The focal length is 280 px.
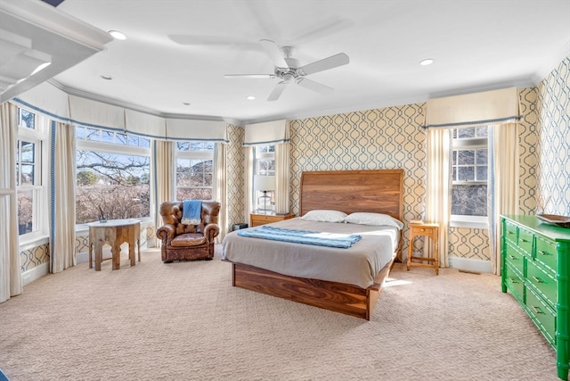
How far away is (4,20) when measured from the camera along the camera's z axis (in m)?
0.49

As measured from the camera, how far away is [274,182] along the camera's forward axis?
5.56m

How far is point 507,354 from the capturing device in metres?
2.12

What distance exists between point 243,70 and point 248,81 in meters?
0.39

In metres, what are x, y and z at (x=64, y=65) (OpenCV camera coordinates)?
(-0.57, -0.32, 0.71)

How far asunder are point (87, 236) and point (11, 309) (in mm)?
1796

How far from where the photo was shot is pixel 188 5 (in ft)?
7.16

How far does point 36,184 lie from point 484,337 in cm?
562

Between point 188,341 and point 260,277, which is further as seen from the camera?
point 260,277

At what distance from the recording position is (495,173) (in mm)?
3959

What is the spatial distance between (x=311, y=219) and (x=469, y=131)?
2.86 metres

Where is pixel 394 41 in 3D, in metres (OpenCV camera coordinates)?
(1.10, -1.48, 2.75)

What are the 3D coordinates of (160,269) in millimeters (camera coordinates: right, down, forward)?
(-1880, 1199, 4172)

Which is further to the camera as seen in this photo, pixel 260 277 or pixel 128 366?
pixel 260 277

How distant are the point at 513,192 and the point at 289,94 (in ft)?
11.5

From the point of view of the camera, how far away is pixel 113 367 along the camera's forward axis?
1.99 metres

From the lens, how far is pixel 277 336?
2.37 m

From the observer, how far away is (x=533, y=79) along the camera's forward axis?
366 centimetres

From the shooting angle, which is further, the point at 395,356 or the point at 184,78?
the point at 184,78

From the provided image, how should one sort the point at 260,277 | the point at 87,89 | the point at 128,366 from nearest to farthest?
the point at 128,366, the point at 260,277, the point at 87,89

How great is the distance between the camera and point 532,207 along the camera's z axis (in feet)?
12.3

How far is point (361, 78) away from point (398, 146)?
4.90 feet

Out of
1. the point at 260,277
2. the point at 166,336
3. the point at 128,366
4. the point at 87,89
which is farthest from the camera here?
the point at 87,89
